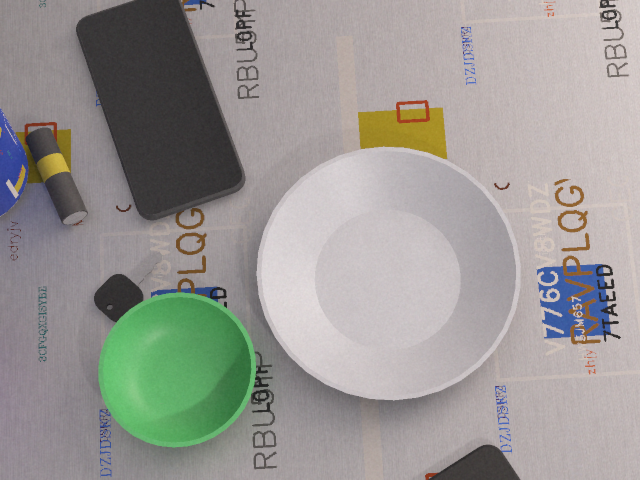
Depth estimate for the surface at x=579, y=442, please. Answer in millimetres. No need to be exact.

920

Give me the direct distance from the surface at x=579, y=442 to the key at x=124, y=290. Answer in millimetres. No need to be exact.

306

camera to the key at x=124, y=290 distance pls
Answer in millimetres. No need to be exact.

951

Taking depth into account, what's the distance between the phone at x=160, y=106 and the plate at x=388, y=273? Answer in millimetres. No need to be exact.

191

